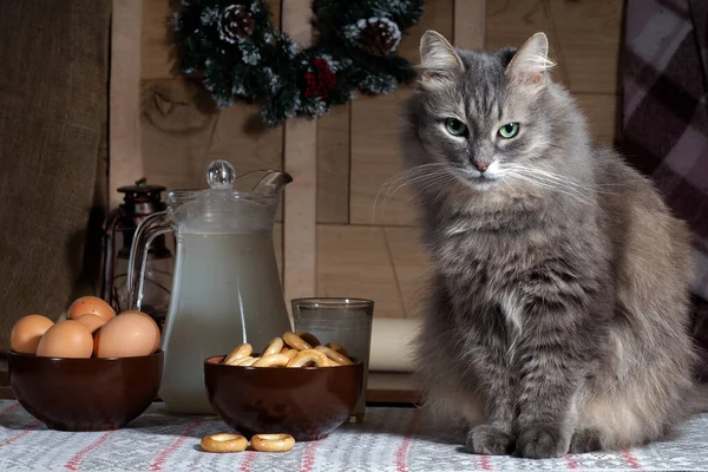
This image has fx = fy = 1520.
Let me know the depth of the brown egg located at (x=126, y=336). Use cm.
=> ~131 centimetres
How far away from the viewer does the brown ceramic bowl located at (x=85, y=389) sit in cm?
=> ~130 centimetres
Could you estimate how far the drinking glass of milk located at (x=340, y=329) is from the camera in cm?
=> ~138 centimetres
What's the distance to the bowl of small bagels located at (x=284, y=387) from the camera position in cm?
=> ~126 centimetres
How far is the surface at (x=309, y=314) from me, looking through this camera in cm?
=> ~139 centimetres
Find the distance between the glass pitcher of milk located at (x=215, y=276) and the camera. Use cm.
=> ~140 centimetres
